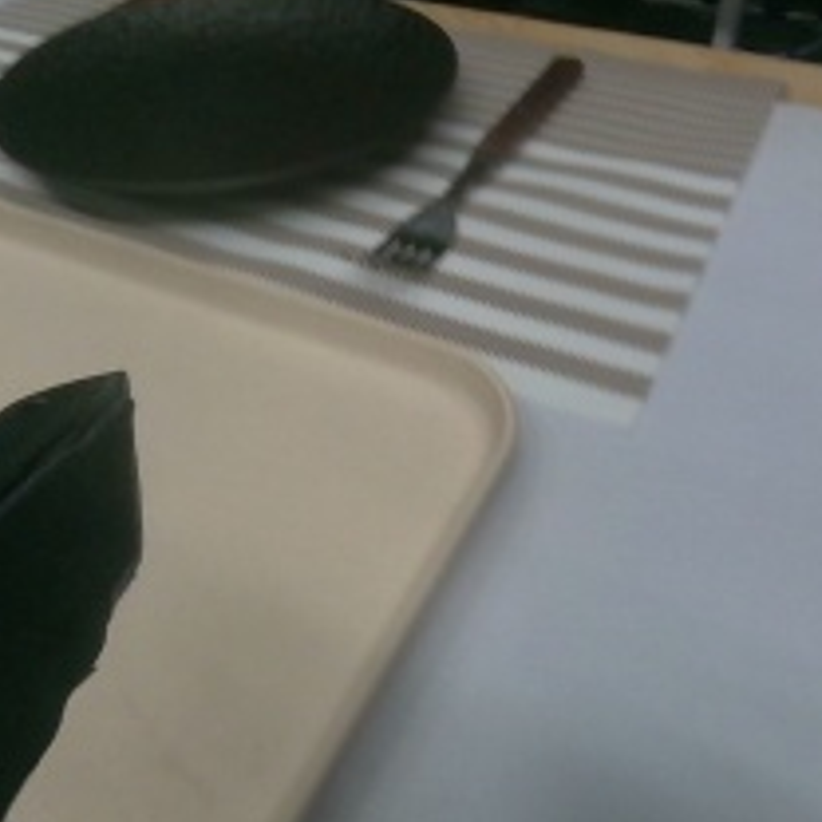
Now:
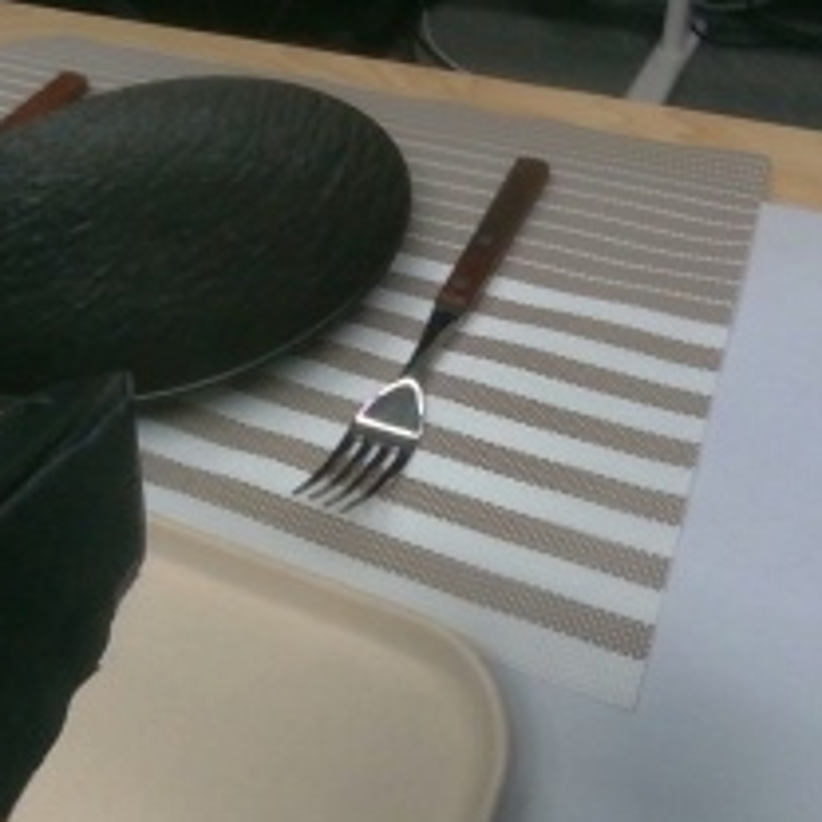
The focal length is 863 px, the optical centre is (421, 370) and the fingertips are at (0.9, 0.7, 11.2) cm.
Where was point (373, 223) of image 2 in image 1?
[420, 88]
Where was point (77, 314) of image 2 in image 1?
[153, 145]
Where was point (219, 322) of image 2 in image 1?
[279, 152]
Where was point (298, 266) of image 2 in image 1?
[351, 118]
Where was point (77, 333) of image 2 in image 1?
[153, 157]
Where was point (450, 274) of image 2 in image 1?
[486, 131]
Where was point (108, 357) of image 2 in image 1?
[180, 172]
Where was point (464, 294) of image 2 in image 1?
[497, 145]
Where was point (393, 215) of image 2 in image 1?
[439, 82]
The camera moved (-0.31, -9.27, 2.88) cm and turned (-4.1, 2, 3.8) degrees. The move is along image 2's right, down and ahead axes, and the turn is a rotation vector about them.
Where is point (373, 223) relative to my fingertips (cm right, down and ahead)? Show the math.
In image 1: (420, 88)
Lens distortion: small
With the camera's turn undone = (420, 88) rotated by (4.1, -2, -3.8) degrees = (368, 19)
Parallax in y = 19 - 223 = -204 px
Pixels from centre = 19 - 370 = -351 px
Depth = (focal length * move down - pixels from centre * move ahead) / parallax = (863 * (-9.27) - (-351) * 2.88) / (-204) = (-8000.01 - (-1010.88)) / (-204) = -6989.13 / (-204) = 34.3 cm
Right of the camera = (x - centre x) * depth / focal length = (373 - 421) * 34.3 / 863 = -1.9 cm
Down from the camera = (y - centre y) * depth / focal length = (223 - 370) * 34.3 / 863 = -5.8 cm
Offset = (right, down, depth) - fingertips = (-1.9, -5.8, 34.3) - (0.9, 0.7, 11.2) = (-2.8, -6.5, 23.1) cm
Is that point where the fingertips would close? no
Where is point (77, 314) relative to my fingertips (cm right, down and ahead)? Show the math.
In image 1: (153, 145)
Lens distortion: small
With the camera's turn undone = (153, 145) rotated by (4.1, -2, -3.8) degrees = (97, 95)
Parallax in y = 95 - 314 = -219 px
Pixels from centre = 95 - 370 = -275 px
Depth = (focal length * move down - pixels from centre * move ahead) / parallax = (863 * (-9.27) - (-275) * 2.88) / (-219) = (-8000.01 - (-792)) / (-219) = -7208.01 / (-219) = 32.9 cm
Right of the camera = (x - centre x) * depth / focal length = (77 - 421) * 32.9 / 863 = -13.1 cm
Down from the camera = (y - centre y) * depth / focal length = (314 - 370) * 32.9 / 863 = -2.1 cm
Offset = (right, down, depth) - fingertips = (-13.1, -2.1, 32.9) - (0.9, 0.7, 11.2) = (-14.0, -2.8, 21.7) cm
Is that point where the fingertips would close? no
